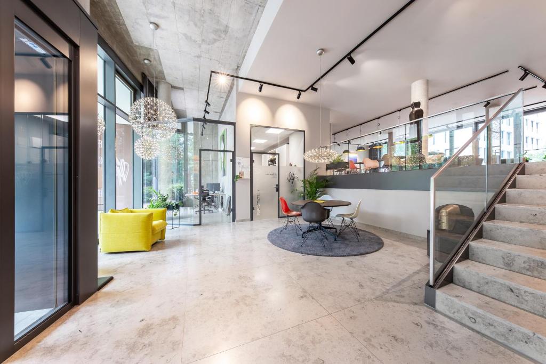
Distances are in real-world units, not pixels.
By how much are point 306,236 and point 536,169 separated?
3771mm

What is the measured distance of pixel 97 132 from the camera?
2.35 m

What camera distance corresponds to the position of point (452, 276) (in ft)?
6.70

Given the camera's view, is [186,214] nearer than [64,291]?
No

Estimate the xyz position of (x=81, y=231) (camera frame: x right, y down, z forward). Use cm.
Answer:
(-209, 54, 207)

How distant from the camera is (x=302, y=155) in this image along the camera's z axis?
740 centimetres

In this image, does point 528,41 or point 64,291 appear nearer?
point 64,291

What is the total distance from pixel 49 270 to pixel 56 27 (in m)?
2.36

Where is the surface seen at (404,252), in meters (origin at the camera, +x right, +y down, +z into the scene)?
(2.46, 1.32, 3.54)

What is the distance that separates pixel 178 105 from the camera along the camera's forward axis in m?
9.66

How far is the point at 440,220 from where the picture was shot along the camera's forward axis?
208 cm

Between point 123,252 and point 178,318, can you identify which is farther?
point 123,252

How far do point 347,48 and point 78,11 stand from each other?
4722mm

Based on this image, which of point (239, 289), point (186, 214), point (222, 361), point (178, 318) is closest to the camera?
point (222, 361)

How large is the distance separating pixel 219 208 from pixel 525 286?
283 inches

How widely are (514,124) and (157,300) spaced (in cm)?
592

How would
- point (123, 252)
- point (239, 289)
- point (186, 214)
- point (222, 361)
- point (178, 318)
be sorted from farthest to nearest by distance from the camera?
point (186, 214)
point (123, 252)
point (239, 289)
point (178, 318)
point (222, 361)

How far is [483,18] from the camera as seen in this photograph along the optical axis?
3.58 m

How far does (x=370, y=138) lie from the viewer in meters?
5.48

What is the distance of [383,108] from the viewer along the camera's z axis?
8.39 meters

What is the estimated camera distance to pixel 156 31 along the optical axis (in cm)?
478

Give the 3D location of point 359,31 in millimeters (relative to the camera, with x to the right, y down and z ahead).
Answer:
(1780, -3119, 3914)

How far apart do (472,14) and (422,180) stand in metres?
3.21
